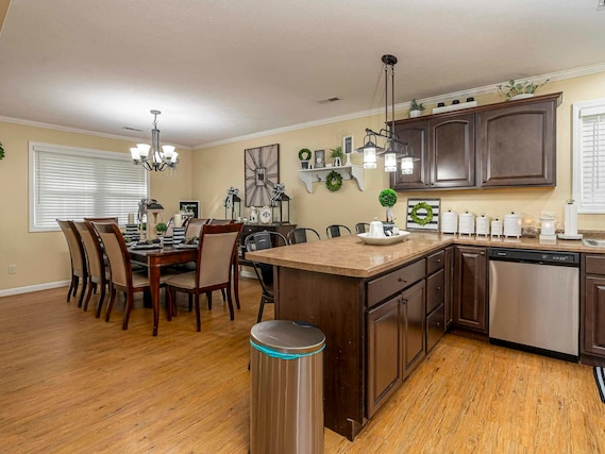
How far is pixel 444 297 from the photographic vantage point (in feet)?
9.50

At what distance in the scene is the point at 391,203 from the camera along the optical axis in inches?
111

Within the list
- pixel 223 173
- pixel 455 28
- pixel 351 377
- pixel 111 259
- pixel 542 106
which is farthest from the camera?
pixel 223 173

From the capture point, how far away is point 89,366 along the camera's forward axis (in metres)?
2.63

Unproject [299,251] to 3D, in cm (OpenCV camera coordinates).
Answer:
(-2, 17, 226)

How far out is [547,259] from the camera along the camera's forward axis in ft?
8.40

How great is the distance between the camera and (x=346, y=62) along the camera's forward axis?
2.93 meters

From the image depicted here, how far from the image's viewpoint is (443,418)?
6.27ft

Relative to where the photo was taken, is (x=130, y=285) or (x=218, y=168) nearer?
(x=130, y=285)

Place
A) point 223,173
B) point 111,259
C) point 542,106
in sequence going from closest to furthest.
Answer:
1. point 542,106
2. point 111,259
3. point 223,173

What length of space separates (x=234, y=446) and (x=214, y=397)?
1.65 ft

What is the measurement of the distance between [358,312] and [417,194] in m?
2.72

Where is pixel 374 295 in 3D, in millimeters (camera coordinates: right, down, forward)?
(385, 361, 1747)

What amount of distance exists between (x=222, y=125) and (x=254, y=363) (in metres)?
4.38

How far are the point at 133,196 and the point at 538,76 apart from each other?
619cm

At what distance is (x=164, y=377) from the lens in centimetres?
244

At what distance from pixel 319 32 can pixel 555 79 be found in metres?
2.40

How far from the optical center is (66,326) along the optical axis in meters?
3.49

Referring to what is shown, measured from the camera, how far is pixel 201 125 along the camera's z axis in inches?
205

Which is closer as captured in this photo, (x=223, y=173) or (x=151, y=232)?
(x=151, y=232)

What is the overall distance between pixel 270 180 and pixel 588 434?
475cm

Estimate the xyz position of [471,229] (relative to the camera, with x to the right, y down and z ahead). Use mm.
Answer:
(1804, 23, 3480)
